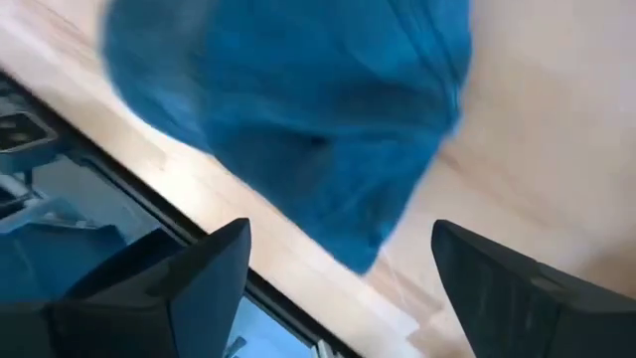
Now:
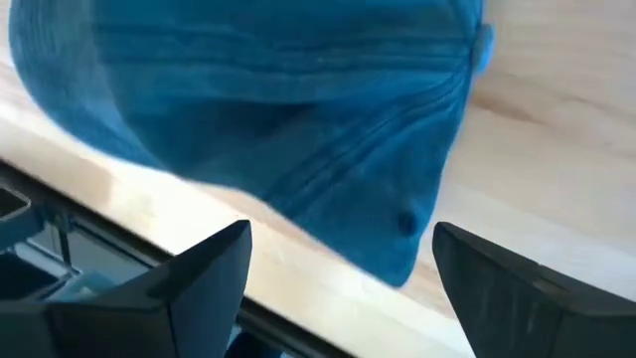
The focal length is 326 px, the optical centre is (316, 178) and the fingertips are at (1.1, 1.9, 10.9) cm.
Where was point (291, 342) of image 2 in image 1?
[251, 287]
